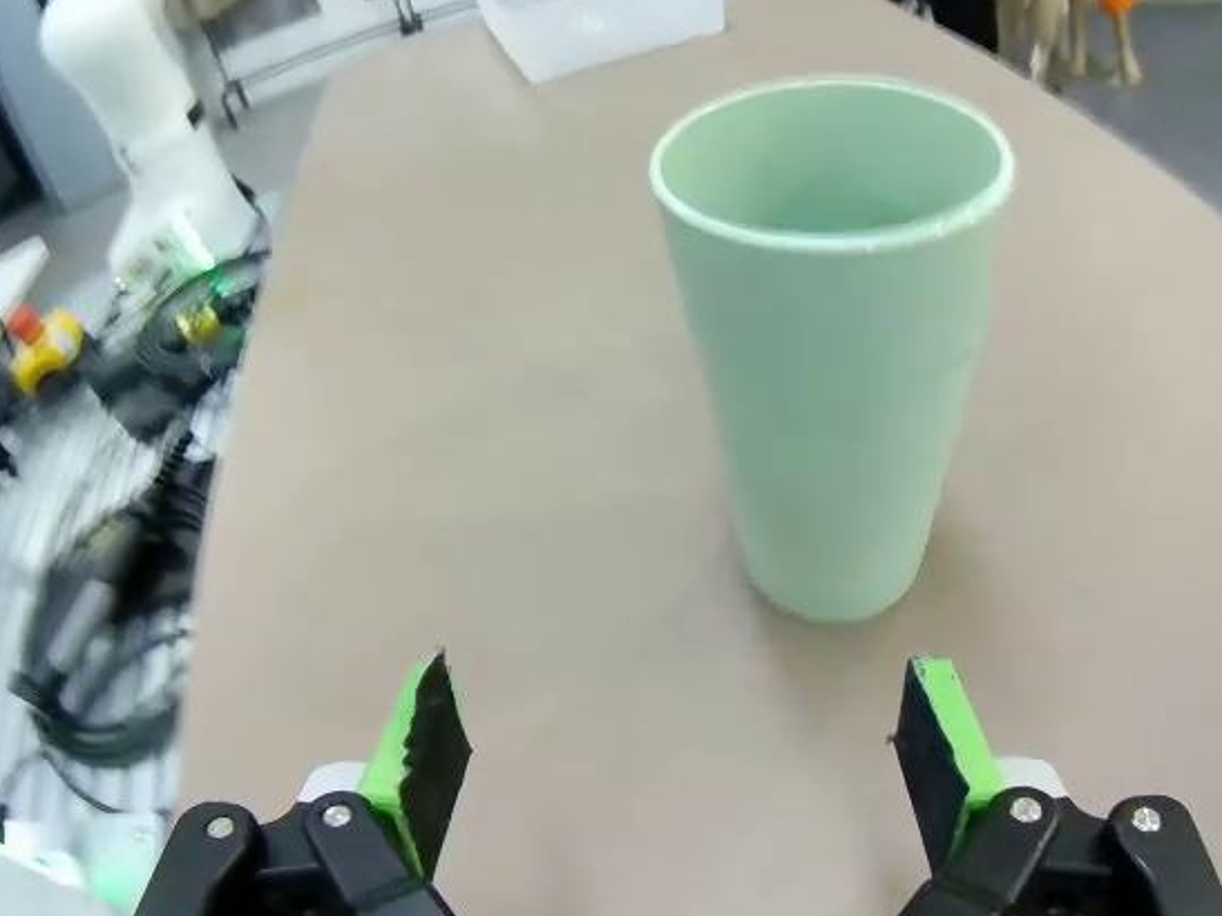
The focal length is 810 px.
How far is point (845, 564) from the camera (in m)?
0.24
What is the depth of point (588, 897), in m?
0.22
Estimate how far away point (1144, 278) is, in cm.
37.2
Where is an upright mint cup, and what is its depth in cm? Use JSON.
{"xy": [834, 358], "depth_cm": 17.4}
